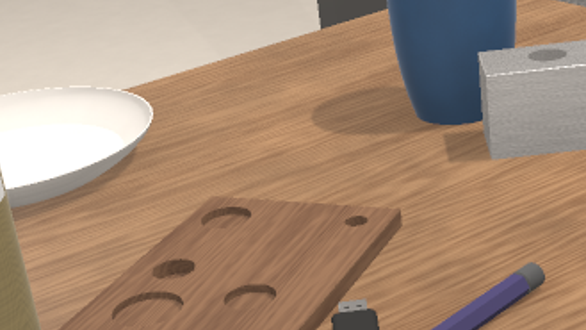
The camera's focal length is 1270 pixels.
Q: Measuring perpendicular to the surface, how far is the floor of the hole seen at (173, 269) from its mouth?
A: 7 mm
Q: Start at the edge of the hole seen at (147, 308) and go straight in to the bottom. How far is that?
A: 4 mm
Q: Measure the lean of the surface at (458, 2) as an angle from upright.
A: 1°
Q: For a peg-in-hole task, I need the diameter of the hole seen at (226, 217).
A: 25 mm
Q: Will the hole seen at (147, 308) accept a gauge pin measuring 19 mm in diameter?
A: yes
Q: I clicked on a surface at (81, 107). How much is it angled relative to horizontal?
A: 38°
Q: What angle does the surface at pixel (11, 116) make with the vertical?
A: 54°
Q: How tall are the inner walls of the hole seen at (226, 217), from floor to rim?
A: 4 mm
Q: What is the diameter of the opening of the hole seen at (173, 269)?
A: 20 mm
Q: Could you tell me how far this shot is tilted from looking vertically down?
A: 68°
